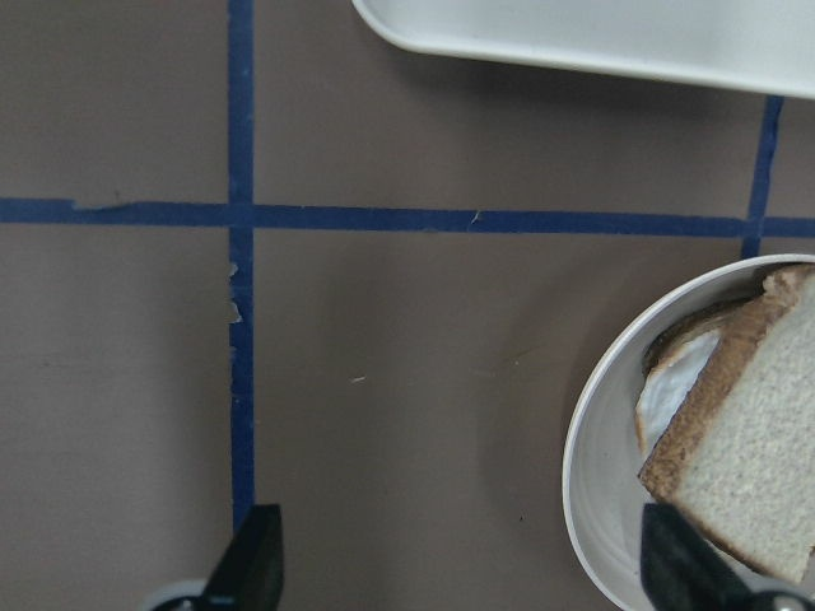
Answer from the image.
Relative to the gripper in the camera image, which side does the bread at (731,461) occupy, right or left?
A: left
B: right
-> B
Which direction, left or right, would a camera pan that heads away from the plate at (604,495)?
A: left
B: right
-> A
